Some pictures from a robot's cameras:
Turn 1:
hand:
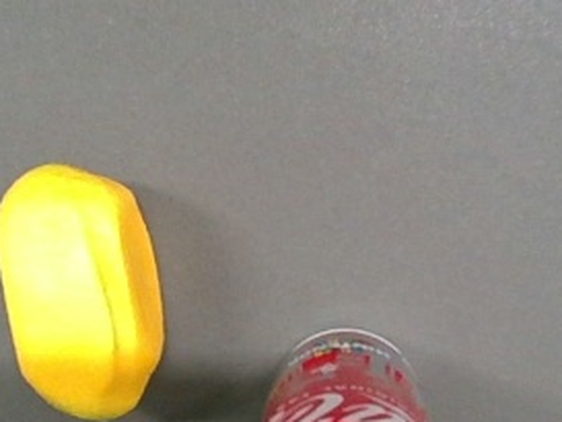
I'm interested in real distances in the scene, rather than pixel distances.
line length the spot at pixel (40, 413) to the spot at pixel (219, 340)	0.069 metres
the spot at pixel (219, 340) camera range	0.270 metres
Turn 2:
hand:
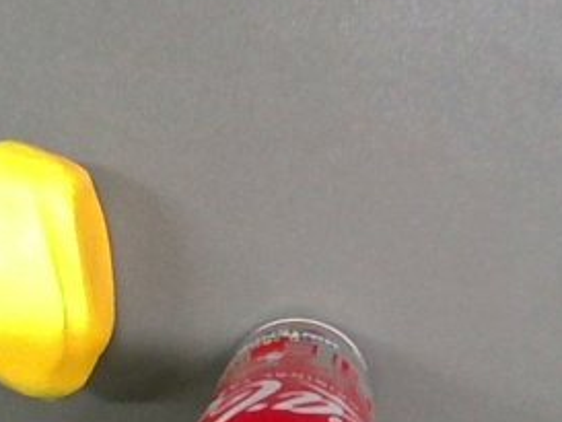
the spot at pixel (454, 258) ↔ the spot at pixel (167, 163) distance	0.104 metres
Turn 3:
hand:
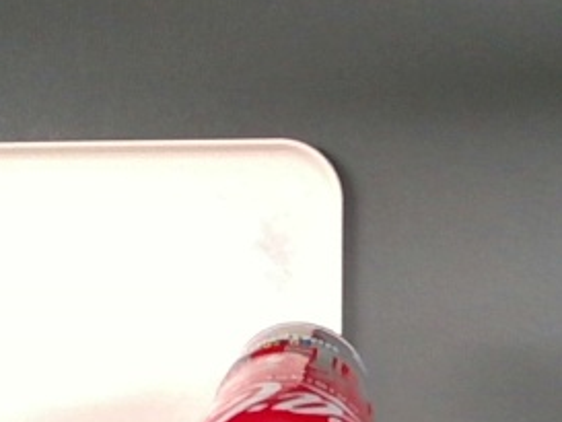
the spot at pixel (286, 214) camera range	0.444 metres
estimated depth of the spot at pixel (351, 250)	0.441 metres
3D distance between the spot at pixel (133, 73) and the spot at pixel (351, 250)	0.158 metres
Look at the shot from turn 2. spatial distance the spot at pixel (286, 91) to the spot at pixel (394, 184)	0.048 metres
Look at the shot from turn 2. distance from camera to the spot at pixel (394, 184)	0.274 metres
